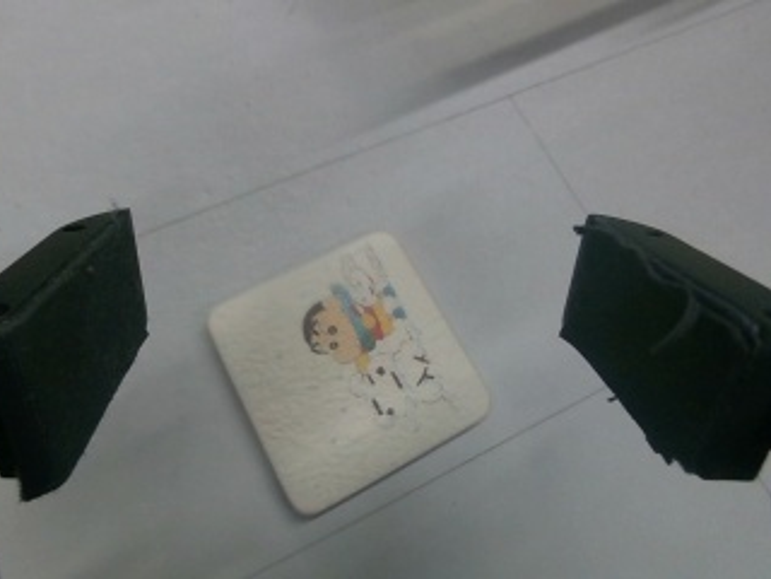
Any idea how wide the small square cartoon coaster near <352, 375> is?
(1) 0.120 m
(2) 0.252 m
(3) 0.057 m
(3)
depth of the small square cartoon coaster near <352, 375>
(1) 0.328 m
(2) 0.210 m
(3) 0.512 m
(4) 0.134 m
(4)
